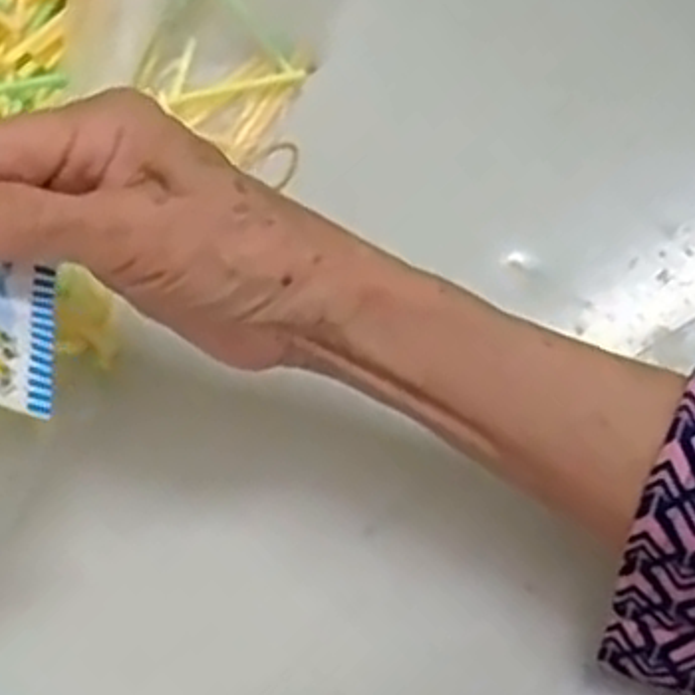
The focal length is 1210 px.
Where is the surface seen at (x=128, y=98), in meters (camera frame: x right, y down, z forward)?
(-0.062, -0.070, 0.347)

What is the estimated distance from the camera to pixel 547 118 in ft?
1.546

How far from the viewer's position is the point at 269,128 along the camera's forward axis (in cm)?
46.2

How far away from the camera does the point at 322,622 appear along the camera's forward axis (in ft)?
1.307

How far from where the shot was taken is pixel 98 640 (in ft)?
1.303

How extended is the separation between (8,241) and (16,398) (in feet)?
0.139

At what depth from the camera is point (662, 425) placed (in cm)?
34.1

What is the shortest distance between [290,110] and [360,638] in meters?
0.200

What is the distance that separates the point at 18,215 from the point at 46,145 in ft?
0.076

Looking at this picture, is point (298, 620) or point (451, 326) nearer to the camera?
point (451, 326)

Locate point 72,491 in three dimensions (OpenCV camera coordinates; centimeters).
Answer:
(-9.0, 4.8, 40.6)

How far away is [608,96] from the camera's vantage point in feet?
1.564

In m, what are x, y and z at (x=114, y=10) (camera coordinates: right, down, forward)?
(-0.081, -0.117, 0.428)

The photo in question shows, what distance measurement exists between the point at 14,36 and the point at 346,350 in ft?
0.618

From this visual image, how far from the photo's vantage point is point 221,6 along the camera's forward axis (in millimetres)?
466

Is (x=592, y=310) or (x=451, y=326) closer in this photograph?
(x=451, y=326)

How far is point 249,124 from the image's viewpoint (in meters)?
0.460

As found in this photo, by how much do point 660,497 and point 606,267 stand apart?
12.7cm

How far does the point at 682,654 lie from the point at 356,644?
4.12 inches

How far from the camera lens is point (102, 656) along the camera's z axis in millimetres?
396
